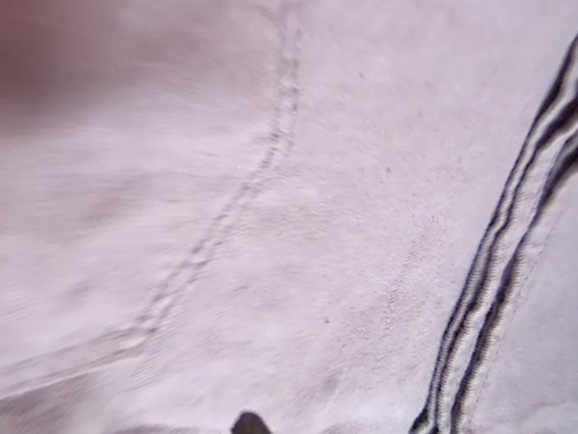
Point column 420, row 35 and point column 530, row 410 differ in depth, and the closer of them is point column 420, row 35.
The distance from point column 435, row 254 to point column 530, row 410 is 22cm.
Of point column 304, row 191 and point column 414, row 204, the one farther from the camera is point column 414, row 204.
